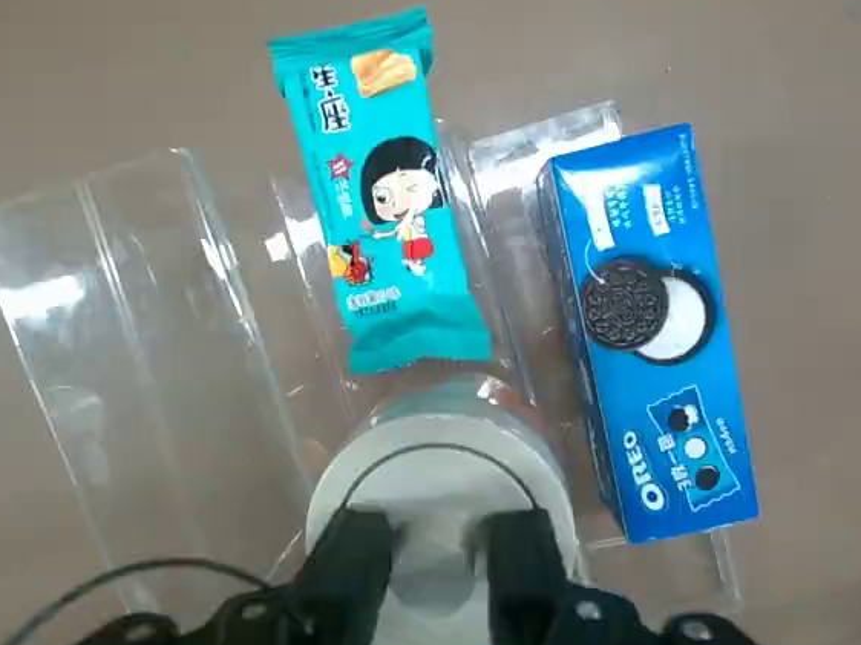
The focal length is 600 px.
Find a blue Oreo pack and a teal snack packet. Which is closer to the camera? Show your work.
Blue Oreo pack: at (625, 219), depth: about 24.6 cm
Teal snack packet: at (350, 81), depth: about 20.0 cm
Compare the depths: 20.0 < 24.6
Closer to the camera: teal snack packet
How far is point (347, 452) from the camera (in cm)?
16.8
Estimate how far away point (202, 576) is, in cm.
35.6
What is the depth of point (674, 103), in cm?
32.2
